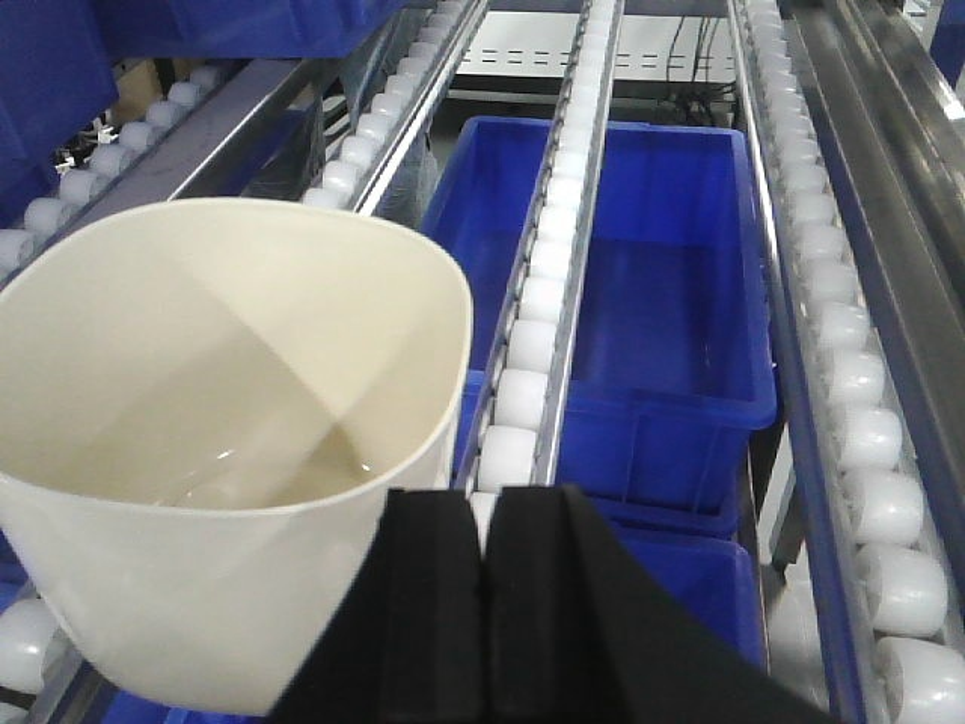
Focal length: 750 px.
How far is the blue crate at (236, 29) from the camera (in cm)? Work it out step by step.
Real span ≈ 19.2 cm
Edge pixels: (101, 29), (373, 29)
Apparent span = 373 − 101 = 272 px
Depth = focal length × real span ÷ apparent span = 750 × 19.2 ÷ 272 = 52.9 cm
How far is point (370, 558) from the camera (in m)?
0.096
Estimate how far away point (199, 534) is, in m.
0.173
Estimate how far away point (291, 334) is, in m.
0.301
